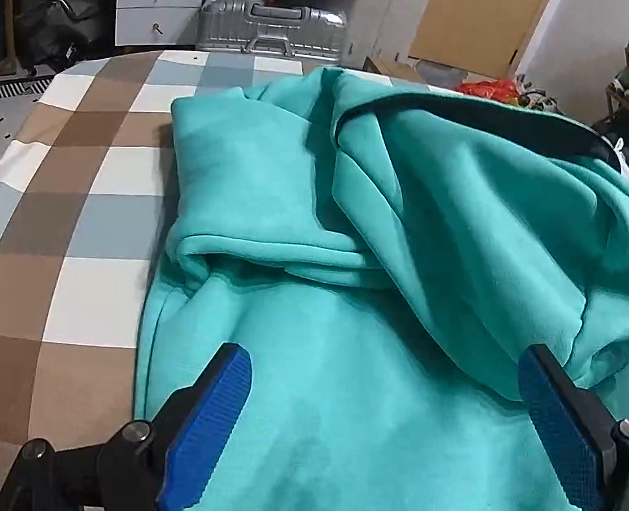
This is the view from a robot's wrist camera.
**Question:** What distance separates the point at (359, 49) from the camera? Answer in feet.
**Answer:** 4.0 ft

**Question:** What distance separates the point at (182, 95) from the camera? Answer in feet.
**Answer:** 1.1 ft

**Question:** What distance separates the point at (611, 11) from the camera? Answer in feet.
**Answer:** 3.9 ft

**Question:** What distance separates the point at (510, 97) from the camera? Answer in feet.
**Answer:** 4.7 ft

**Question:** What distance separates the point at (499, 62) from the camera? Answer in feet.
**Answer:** 5.9 ft

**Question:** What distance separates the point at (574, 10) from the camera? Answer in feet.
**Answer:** 4.6 ft

